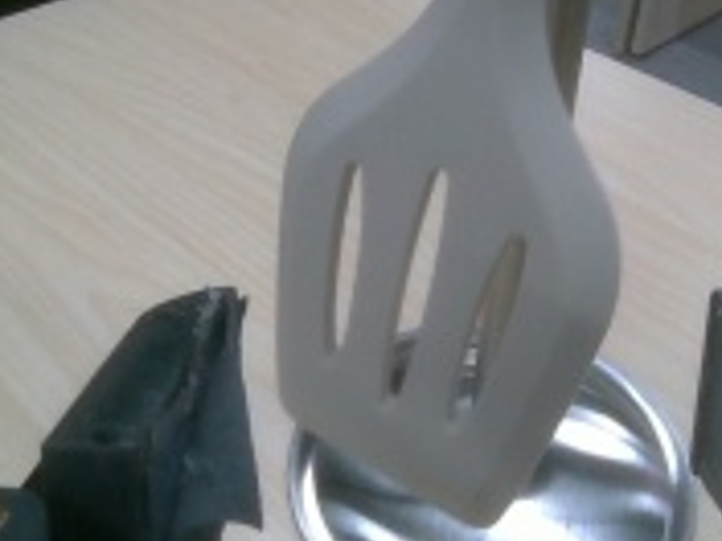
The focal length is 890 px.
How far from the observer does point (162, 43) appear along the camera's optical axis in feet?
1.881

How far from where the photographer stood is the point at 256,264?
41.2cm

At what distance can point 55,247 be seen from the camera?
42.2 centimetres

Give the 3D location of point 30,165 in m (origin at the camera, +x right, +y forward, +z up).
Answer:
(-0.172, 0.471, 0.054)

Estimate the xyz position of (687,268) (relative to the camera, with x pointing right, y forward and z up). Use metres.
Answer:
(0.151, 0.408, 0.001)

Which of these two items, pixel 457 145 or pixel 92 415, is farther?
pixel 457 145

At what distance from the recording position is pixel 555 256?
0.478 feet

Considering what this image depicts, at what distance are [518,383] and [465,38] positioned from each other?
0.196ft

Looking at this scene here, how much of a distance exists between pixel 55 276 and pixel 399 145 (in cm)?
28.5

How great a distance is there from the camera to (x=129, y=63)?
55.3 centimetres

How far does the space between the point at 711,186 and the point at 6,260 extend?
1.145 feet

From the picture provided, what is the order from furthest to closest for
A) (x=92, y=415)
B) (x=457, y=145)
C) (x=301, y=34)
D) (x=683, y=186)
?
(x=301, y=34) → (x=683, y=186) → (x=457, y=145) → (x=92, y=415)

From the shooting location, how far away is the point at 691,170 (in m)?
0.466

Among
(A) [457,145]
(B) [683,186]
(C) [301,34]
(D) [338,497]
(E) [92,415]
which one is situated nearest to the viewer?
(E) [92,415]

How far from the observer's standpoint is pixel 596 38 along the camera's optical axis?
5.924 feet

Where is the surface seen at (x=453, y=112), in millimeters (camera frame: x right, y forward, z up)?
(16, 154, 27)

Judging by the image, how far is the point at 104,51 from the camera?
0.564m

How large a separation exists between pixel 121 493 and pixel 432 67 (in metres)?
0.105

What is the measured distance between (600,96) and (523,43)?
1.305 ft

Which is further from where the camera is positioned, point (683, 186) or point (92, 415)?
point (683, 186)

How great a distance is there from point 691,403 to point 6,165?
0.356 m

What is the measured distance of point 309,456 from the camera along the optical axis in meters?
0.325
